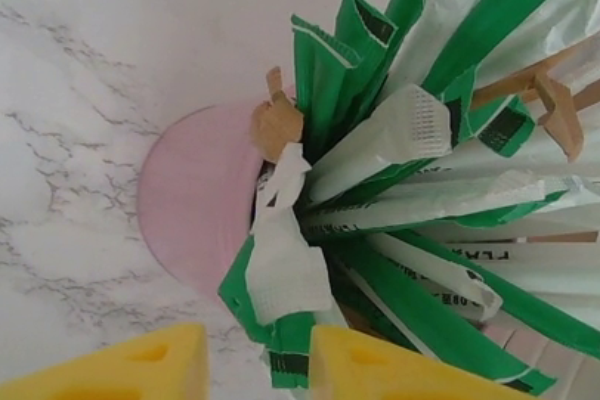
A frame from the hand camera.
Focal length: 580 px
Does the pink cup seen at 191,200 lie closer than 20 cm to the tips of the claw?
[1] Yes
[2] No

[1] Yes

